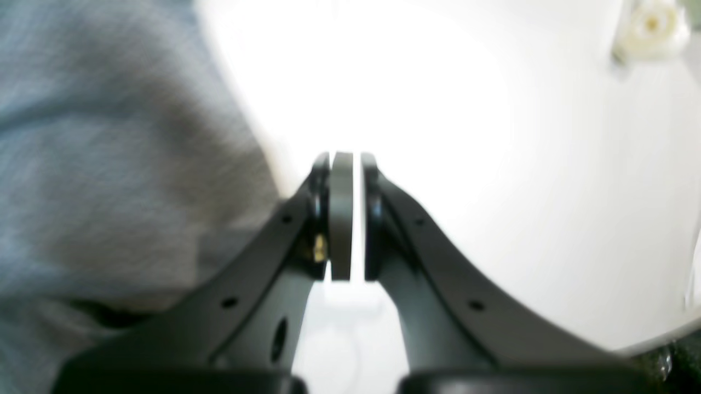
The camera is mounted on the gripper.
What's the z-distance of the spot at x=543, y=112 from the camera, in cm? 28.1 cm
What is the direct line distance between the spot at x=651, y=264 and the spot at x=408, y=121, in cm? 37.2 cm
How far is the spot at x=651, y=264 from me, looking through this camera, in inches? 14.2 in
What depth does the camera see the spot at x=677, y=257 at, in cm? 37.6 cm
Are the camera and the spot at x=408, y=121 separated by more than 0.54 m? no
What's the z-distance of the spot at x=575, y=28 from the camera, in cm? 27.9 cm
